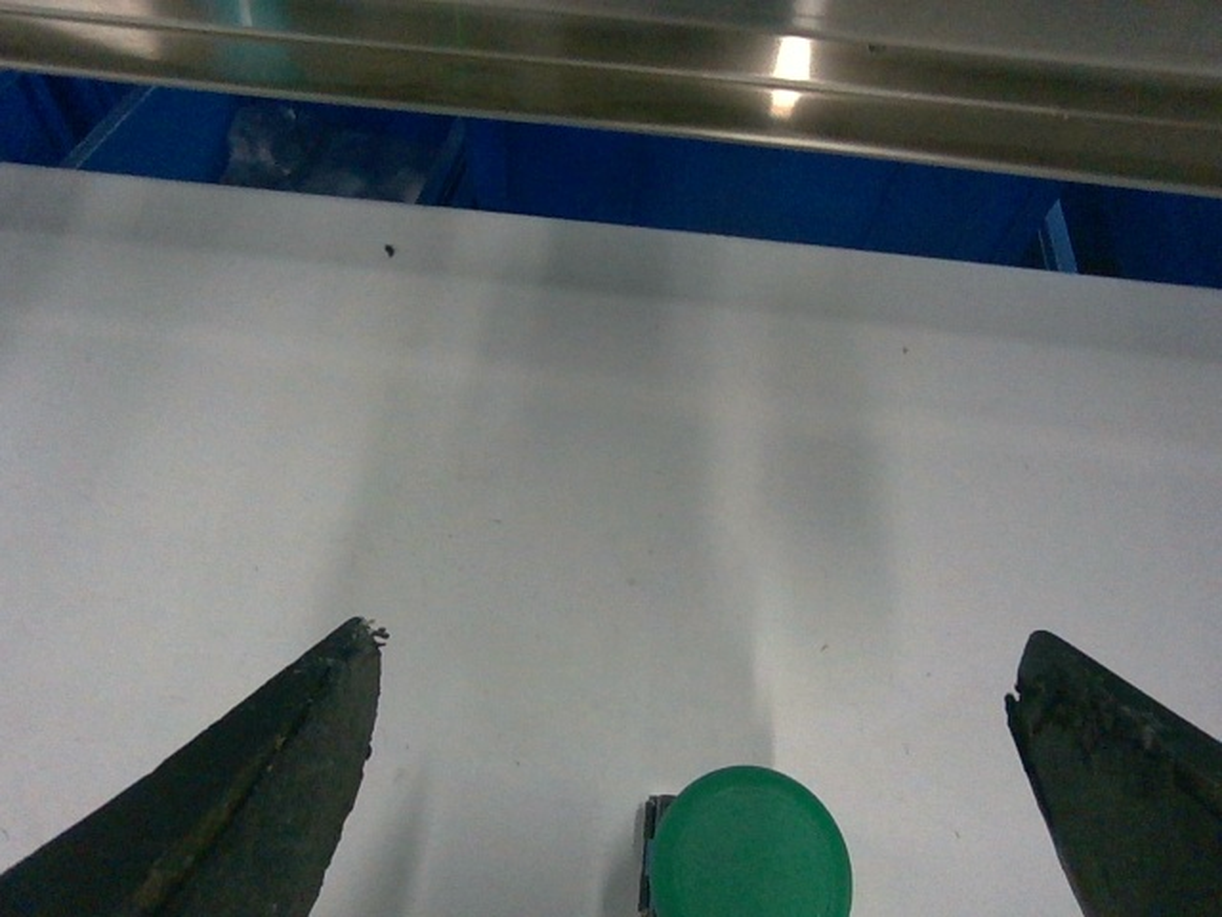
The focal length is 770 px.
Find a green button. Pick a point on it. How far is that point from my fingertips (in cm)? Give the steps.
Where the fingertips would meet: pixel (693, 646), depth: about 10.1 cm
Green button: pixel (753, 841), depth: about 13.9 cm
Forward = object depth - fingertip depth = 13.9 - 10.1 = 3.8 cm
Right of the fingertips: about 1.4 cm
Down from the fingertips: about 4.5 cm
Distance = sqrt(forward^2 + right^2 + down^2) = sqrt(3.8^2 + 1.4^2 + 4.5^2) = 6.1 cm
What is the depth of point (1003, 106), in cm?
21.2
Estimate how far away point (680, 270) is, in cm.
30.6
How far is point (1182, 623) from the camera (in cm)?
24.5
